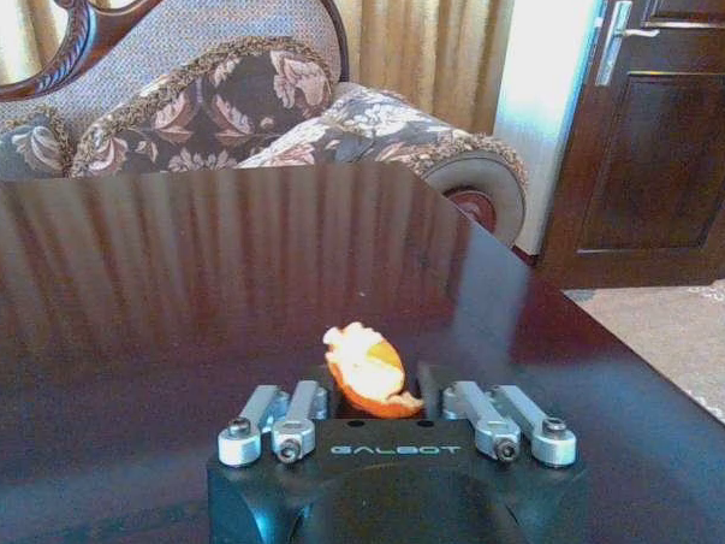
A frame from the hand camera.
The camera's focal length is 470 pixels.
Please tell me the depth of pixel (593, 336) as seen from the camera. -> 27.8 cm
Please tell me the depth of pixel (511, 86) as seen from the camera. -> 188.8 cm
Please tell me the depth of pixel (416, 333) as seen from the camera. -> 27.0 cm
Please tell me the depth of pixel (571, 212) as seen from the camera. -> 171.0 cm
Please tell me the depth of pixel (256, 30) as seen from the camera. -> 138.5 cm
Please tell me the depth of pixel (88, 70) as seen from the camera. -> 135.8 cm
